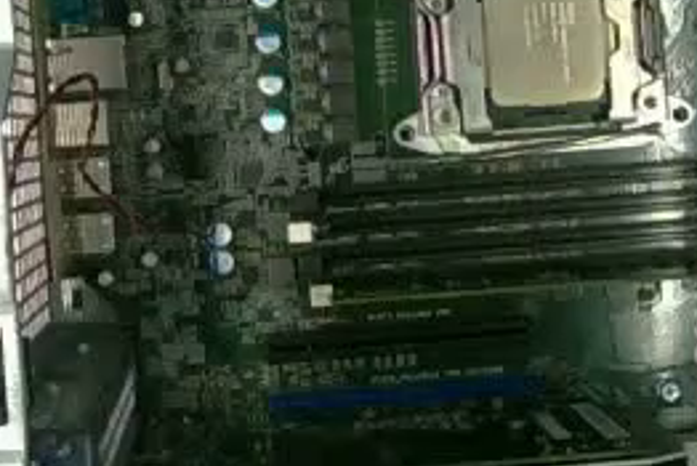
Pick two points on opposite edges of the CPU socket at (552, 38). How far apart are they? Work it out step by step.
Physical size ≈ 8.3 cm
Edge pixels: (419, 49), (663, 30)
Size in the image = √((663 − 419)² + (49 − 30)²) = 245 px
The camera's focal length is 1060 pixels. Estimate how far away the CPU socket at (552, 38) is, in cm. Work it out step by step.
Distance = focal length × physical size / size in the image = 1060 × 8.3 / 245 = 35.9 cm
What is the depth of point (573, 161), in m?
0.358
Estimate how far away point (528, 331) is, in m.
0.356
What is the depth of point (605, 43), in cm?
35.3
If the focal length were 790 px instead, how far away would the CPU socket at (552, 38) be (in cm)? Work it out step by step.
Distance = focal length × physical size / size in the image = 790 × 8.3 / 245 = 26.8 cm
